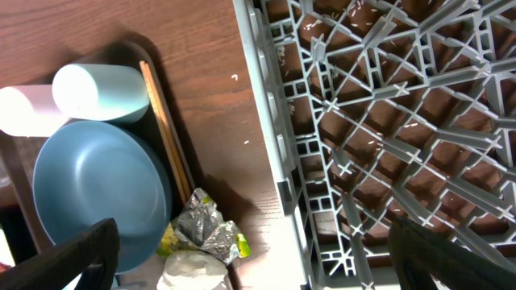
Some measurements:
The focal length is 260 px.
Question: how far the large square grey plastic rack seen at (x=387, y=121) from gripper fingers
Use a full sentence.
Answer: The separation between the fingertips and the large square grey plastic rack seen at (x=387, y=121) measures 24 cm.

